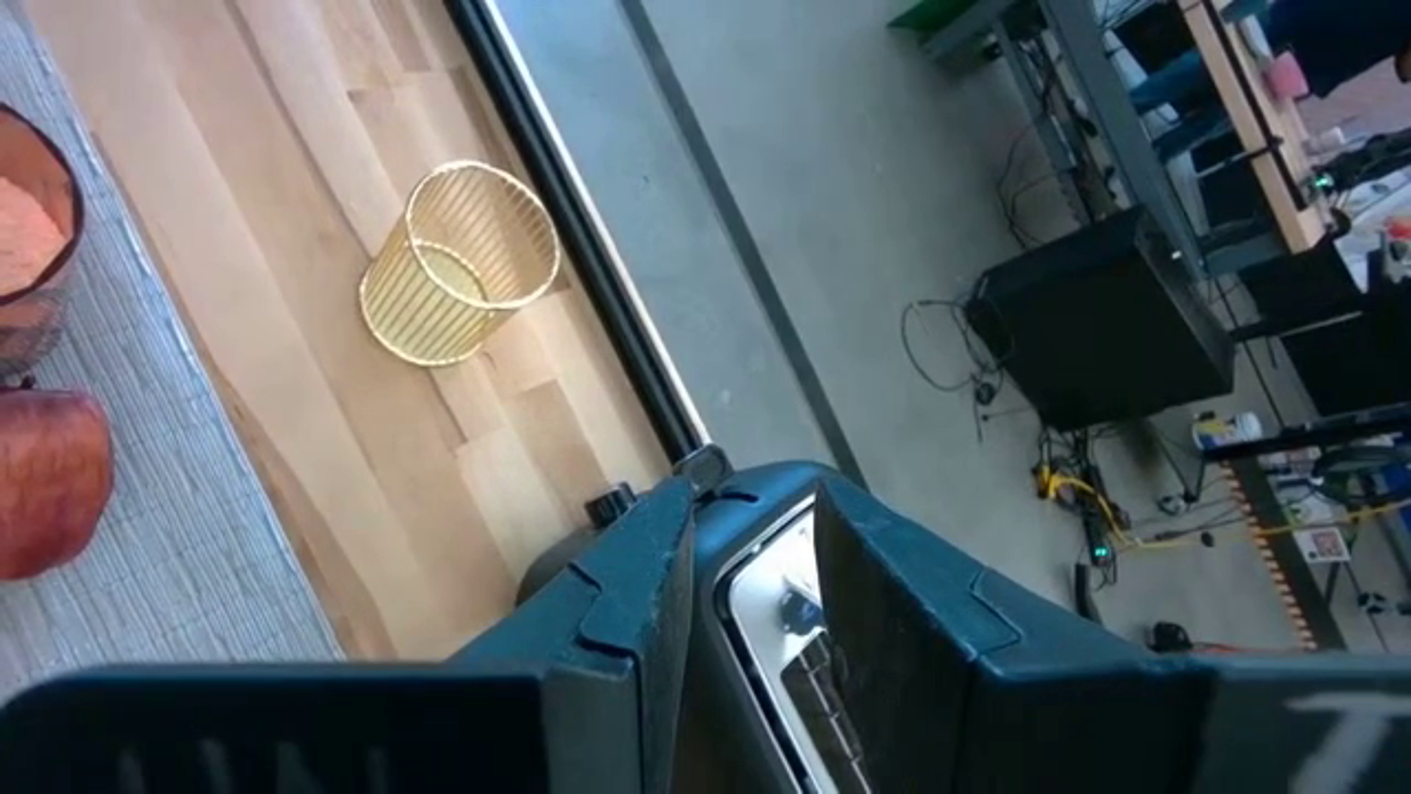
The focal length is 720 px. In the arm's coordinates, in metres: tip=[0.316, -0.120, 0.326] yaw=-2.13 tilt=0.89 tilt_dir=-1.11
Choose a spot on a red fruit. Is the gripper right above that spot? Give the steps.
Red fruit: pixel (56, 442)
Spot straight below the gripper: (374, 620)
Error right in the image ≈ -0.135 m
Error up in the image ≈ 0.057 m
Image right, in the arm's axes = (cos(yaw), sin(yaw)) = (cos(-2.13), sin(-2.13)) = (-0.531, -0.848)
Image up, in the arm's axes = (-sin(yaw), cos(yaw)) = (0.848, -0.531)
Move = error right · image right + error up · image up = -0.135 · (-0.531, -0.848) + 0.057 · (0.848, -0.531) = (0.120, 0.084) m
Target = tip + move = (0.316, -0.120) + (0.120, 0.084) = (0.436, -0.036) m
Distance to move = √(0.120² + 0.084²) = 0.146 m
Lined up (within 0.02 m)? 0.146 ≥ 0.02, so no
